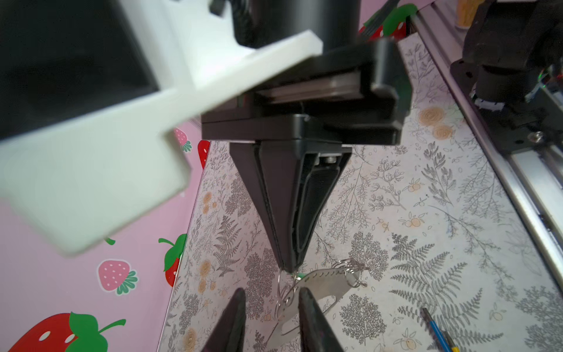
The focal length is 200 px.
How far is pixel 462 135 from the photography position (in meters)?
0.324

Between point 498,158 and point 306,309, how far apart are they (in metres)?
0.388

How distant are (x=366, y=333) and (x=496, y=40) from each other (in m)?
0.390

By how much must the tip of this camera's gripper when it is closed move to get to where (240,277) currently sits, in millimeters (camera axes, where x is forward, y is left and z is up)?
(359, 74, -147)

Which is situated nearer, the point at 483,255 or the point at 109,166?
the point at 109,166

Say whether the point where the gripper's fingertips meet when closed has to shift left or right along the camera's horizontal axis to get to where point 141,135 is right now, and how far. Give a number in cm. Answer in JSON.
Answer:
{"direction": "left", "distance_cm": 2.6}

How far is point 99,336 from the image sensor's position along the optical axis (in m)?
0.443

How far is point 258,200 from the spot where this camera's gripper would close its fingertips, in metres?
0.046

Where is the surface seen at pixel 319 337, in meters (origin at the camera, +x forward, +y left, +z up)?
(0.064, -0.015, -0.046)

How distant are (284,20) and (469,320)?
0.358 m

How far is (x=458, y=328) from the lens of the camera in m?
0.242

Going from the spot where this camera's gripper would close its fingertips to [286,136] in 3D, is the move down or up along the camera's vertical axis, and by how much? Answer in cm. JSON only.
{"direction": "up", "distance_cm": 6.9}

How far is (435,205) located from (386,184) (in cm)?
7.7

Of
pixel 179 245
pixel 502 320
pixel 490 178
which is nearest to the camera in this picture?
pixel 502 320

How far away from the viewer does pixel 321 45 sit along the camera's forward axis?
71mm

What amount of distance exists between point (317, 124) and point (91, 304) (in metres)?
0.624

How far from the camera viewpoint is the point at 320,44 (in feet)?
0.234

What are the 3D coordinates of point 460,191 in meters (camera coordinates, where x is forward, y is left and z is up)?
(0.296, -0.283, -0.009)

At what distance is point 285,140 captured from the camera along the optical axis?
3.14 inches

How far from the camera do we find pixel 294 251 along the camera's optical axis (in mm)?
119

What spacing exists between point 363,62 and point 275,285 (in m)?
0.404

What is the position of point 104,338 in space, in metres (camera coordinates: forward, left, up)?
(0.448, 0.385, -0.329)

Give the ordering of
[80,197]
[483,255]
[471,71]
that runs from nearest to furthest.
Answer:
[80,197], [483,255], [471,71]

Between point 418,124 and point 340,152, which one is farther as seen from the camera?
point 418,124

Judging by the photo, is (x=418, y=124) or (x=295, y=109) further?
(x=418, y=124)

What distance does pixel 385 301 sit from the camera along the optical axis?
29.1 cm

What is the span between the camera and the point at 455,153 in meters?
0.319
